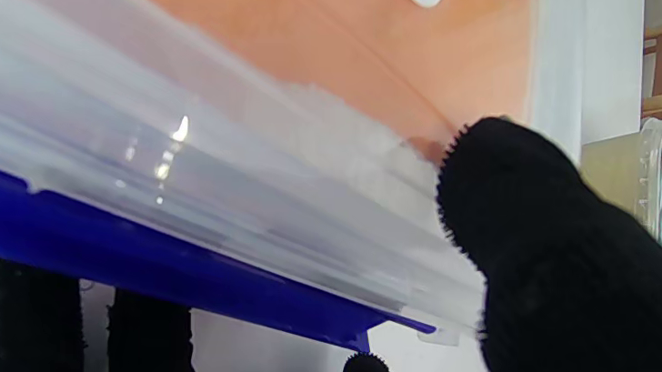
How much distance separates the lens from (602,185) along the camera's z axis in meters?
0.319

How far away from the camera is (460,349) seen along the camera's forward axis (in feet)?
0.787

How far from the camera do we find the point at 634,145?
0.323 metres

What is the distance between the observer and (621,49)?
17.72 inches

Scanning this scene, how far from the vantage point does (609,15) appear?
0.437 meters

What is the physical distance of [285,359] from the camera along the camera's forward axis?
16.5cm

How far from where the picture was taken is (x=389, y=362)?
20.3cm
